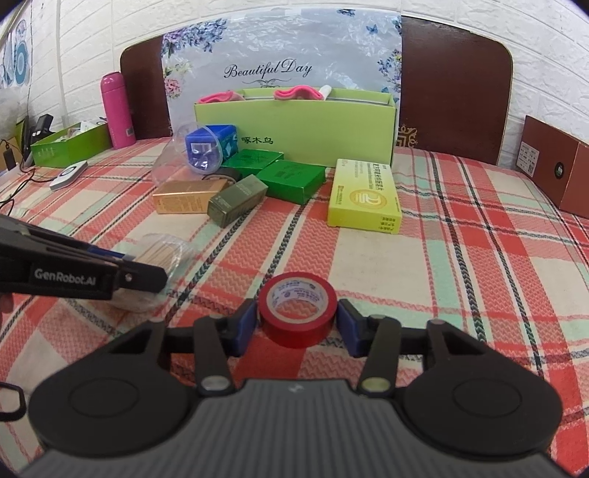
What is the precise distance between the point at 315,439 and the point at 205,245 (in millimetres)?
205

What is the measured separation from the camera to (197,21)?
0.42m

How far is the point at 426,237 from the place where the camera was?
0.24 m

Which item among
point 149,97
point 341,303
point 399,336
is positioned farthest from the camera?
point 149,97

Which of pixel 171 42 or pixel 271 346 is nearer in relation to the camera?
pixel 271 346

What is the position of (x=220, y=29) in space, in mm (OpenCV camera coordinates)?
(-143, -404, 402)

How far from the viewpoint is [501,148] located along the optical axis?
1.260ft

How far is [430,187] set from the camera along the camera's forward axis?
0.31 m

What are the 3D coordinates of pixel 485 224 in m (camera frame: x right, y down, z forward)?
(0.211, -0.014, 0.249)

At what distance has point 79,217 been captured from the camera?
0.28 meters

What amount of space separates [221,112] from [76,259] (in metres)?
0.31

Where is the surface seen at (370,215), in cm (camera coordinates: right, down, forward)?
(6.6, -2.0, 23.5)

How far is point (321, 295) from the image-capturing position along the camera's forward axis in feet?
0.48

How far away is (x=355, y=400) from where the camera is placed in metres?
0.05

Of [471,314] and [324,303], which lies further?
[471,314]

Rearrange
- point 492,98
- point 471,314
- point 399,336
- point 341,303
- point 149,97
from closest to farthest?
point 399,336, point 341,303, point 471,314, point 492,98, point 149,97

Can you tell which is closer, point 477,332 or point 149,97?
point 477,332

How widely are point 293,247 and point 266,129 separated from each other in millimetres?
196

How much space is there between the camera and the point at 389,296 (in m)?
0.18

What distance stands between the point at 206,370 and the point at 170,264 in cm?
14.8

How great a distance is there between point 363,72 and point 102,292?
0.47m

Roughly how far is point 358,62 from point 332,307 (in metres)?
0.43

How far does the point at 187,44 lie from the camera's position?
43.1cm
